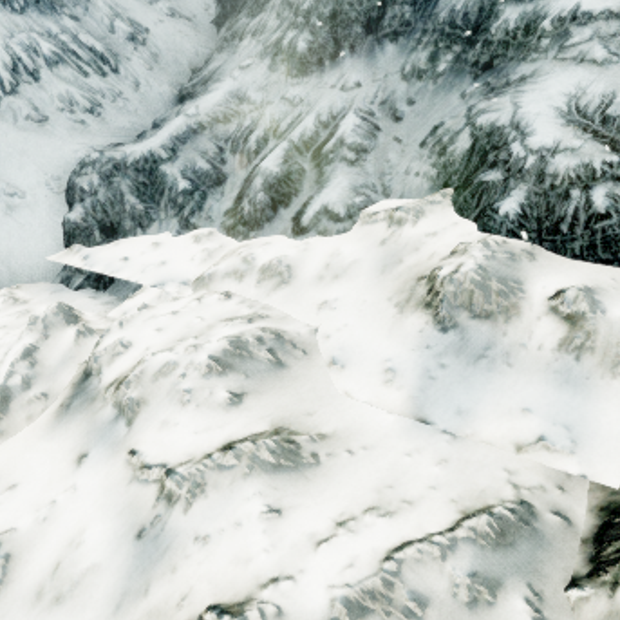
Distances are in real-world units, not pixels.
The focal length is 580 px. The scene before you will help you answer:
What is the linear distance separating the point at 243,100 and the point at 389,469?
371 inches

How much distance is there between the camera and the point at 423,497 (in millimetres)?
5675

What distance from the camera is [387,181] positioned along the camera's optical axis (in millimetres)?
9736

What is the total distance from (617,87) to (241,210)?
21.4 ft

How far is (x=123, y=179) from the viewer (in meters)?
12.4

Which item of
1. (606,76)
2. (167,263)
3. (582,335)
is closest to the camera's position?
(582,335)

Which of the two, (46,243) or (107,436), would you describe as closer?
(107,436)

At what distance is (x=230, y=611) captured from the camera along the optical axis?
4.96 meters

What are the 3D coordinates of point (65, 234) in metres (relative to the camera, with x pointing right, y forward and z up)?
(-5.21, 12.38, 1.69)

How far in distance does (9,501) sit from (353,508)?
4163mm

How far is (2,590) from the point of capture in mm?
6390

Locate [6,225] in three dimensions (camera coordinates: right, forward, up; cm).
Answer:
(-669, 1277, 194)

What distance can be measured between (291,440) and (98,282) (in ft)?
23.0

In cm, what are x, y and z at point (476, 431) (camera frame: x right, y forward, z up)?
(175, 626, -121)

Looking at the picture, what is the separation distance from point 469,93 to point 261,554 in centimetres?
788

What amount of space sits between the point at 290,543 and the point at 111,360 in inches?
163

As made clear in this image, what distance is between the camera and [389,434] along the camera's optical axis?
256 inches

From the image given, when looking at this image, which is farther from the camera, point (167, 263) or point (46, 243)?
point (46, 243)

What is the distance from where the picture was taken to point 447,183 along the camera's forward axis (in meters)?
9.00

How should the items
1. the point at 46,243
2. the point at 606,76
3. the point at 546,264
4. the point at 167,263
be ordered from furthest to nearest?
the point at 46,243
the point at 167,263
the point at 606,76
the point at 546,264

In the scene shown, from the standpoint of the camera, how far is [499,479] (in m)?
5.74

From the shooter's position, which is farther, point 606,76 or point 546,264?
point 606,76

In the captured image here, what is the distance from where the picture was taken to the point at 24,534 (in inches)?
265
